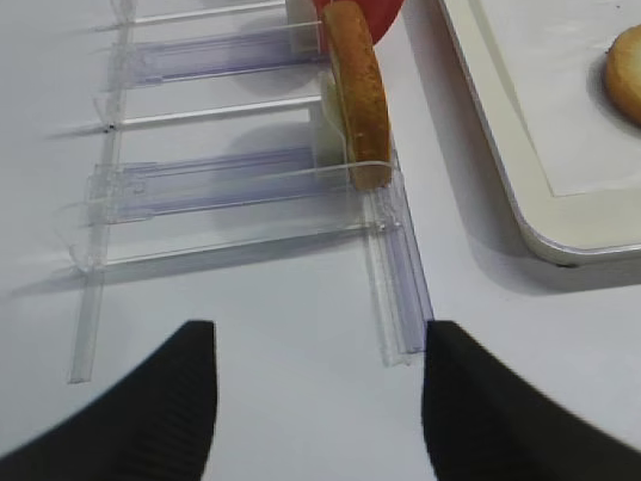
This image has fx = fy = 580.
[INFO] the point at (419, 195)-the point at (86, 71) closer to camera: The point at (419, 195)
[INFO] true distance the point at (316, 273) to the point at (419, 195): 7.2 cm
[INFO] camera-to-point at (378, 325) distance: 28.7 cm
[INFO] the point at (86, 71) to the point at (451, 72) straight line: 23.7 cm
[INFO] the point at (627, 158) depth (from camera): 31.4 cm
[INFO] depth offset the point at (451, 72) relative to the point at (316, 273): 5.8 cm
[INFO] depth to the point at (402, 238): 30.8 cm
